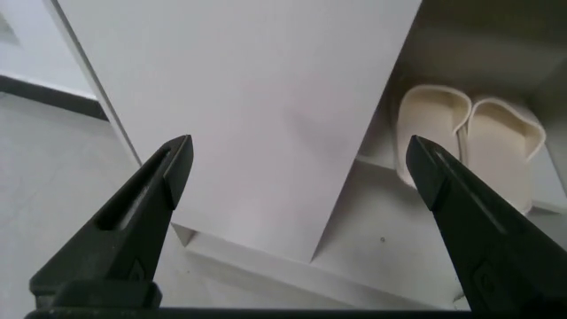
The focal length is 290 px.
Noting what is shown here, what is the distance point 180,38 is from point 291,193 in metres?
0.205

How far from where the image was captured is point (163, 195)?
9.9 centimetres

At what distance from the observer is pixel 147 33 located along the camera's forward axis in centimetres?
23.9

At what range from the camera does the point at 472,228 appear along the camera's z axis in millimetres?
86

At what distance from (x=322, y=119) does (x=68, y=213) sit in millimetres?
706

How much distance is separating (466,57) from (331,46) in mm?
343

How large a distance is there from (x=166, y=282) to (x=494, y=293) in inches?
25.40

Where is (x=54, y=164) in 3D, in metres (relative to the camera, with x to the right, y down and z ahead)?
(-0.602, 0.017, 0.756)

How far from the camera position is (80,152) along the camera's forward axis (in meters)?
0.780

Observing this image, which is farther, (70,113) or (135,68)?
(70,113)

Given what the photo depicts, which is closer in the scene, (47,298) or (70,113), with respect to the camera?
(47,298)

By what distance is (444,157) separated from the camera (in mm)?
107

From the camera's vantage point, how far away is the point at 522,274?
6.7 centimetres

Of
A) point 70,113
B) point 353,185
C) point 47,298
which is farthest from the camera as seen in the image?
point 70,113

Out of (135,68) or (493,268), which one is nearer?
(493,268)

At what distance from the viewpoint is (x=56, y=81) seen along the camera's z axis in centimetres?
79.8

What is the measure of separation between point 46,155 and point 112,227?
90.8 centimetres

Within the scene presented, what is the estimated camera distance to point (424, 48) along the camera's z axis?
448 mm

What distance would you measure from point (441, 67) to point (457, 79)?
0.033m

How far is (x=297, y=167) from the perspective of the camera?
1.025ft

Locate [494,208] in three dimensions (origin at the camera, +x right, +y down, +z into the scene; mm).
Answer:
(61, 15, 83)

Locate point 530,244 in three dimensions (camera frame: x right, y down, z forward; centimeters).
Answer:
(6.2, 2.2, 7.2)

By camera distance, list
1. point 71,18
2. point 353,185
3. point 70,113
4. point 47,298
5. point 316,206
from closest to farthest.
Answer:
point 47,298 → point 71,18 → point 316,206 → point 353,185 → point 70,113
